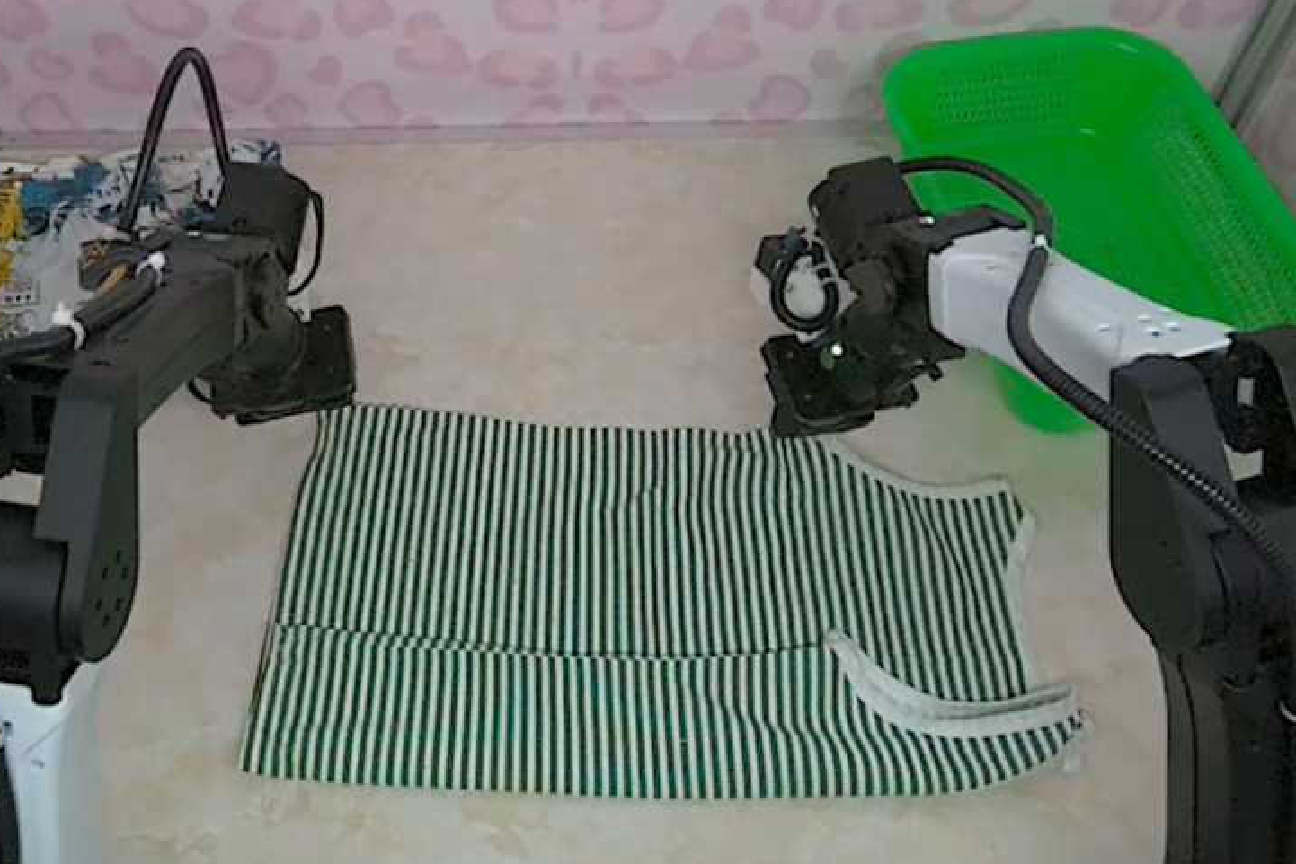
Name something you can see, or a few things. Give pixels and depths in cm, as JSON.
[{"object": "green white striped garment", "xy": [705, 609], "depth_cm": 93.4}, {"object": "green plastic basket", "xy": [1108, 128], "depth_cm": 120.8}]
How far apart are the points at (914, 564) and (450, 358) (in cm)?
38.3
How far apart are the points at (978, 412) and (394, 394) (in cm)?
45.8
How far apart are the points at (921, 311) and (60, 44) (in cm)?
78.8
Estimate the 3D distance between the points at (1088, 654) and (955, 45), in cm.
53.9
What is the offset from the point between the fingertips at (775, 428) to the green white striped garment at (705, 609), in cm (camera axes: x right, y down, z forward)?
-6.4, 11.6, -7.7
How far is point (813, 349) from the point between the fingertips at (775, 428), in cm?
11.1
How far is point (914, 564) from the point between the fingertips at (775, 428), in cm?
13.8
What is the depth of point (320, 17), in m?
1.171
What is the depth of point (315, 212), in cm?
90.2
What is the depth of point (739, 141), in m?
1.232
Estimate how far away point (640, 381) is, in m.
1.061
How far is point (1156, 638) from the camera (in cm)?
59.6
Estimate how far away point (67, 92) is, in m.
1.230
